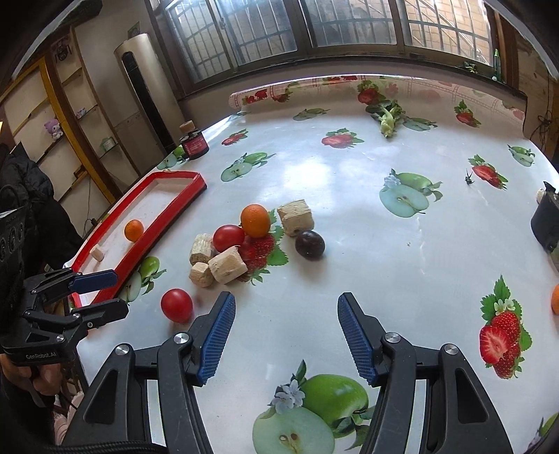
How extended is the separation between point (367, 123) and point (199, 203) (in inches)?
14.19

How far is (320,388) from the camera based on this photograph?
125mm

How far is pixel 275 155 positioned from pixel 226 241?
0.209 meters

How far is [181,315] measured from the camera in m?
0.173

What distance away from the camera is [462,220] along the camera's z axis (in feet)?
0.581

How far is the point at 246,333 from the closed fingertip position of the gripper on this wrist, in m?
0.065

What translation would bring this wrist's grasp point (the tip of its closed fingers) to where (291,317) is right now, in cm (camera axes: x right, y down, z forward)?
(0.4, 2.6, 3.8)

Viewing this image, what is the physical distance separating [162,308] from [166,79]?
2.207 metres

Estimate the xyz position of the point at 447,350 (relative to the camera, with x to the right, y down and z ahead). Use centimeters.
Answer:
(6.6, 4.4, 6.0)

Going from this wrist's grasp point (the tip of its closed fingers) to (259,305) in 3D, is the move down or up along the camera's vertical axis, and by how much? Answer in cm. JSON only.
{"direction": "down", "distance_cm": 2.0}

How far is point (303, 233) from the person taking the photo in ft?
0.627

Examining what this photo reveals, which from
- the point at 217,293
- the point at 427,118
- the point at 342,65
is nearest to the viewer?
the point at 217,293

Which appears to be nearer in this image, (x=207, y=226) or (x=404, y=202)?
(x=404, y=202)

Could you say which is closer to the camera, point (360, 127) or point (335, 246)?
point (335, 246)

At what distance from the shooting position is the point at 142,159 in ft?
5.684

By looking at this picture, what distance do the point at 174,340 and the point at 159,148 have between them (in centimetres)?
225.1

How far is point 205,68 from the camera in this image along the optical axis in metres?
1.520

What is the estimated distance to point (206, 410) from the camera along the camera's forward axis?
0.125 meters

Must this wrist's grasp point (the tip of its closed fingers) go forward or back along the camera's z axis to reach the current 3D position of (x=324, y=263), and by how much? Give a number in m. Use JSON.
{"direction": "forward", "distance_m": 0.064}

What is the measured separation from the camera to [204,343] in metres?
0.074

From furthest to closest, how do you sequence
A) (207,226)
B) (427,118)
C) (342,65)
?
(342,65), (427,118), (207,226)

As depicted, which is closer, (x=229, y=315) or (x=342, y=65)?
(x=229, y=315)

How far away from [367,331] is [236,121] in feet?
2.231

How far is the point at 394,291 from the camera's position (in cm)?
15.8

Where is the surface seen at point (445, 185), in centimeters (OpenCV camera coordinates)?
(20.7, -7.1, 21.5)

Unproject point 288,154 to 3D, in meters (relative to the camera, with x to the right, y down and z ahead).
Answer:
(0.005, -0.146, 0.344)

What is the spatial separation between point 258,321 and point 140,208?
0.371m
